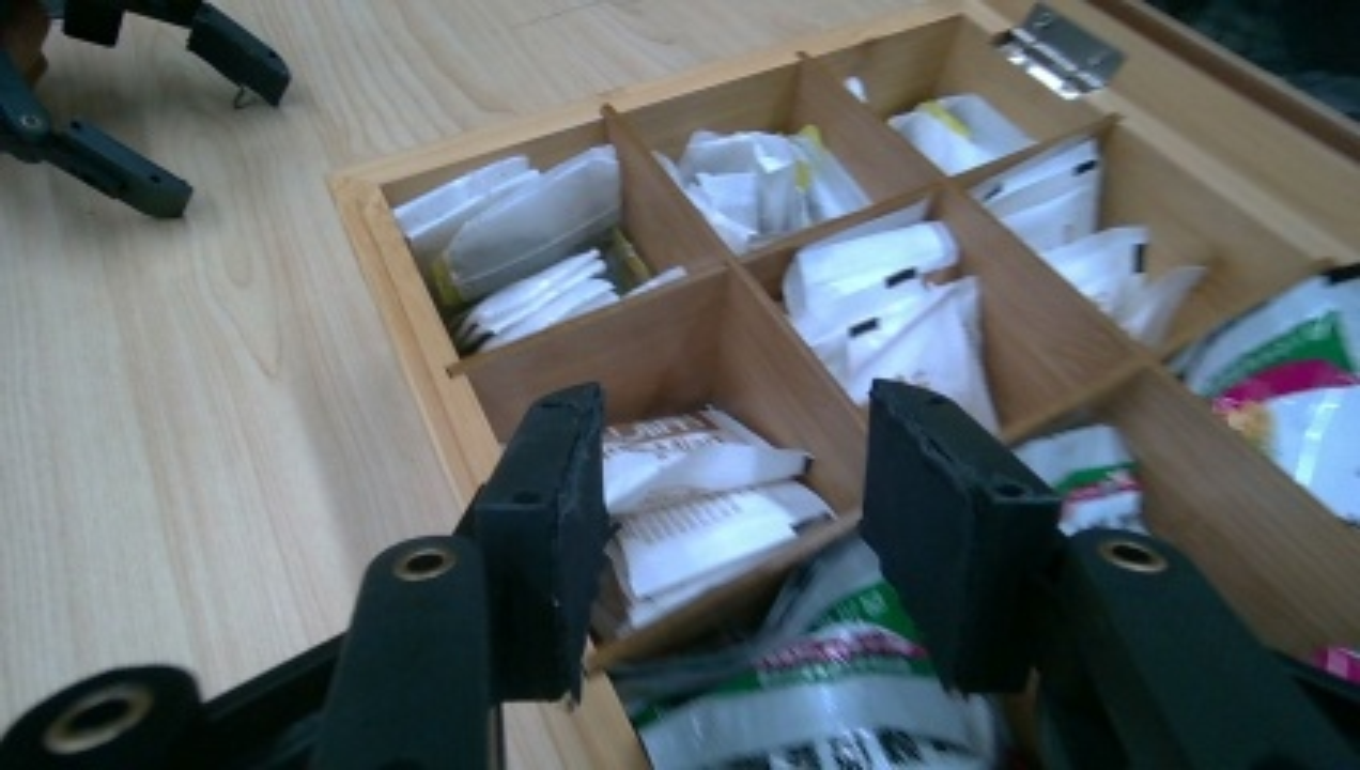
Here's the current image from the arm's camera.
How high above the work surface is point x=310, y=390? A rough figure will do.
approximately 0 inches
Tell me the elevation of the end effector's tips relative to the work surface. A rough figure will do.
approximately 4 inches
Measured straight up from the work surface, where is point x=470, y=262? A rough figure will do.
approximately 2 inches
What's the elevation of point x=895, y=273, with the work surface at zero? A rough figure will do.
approximately 3 inches
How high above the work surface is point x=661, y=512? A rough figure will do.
approximately 2 inches
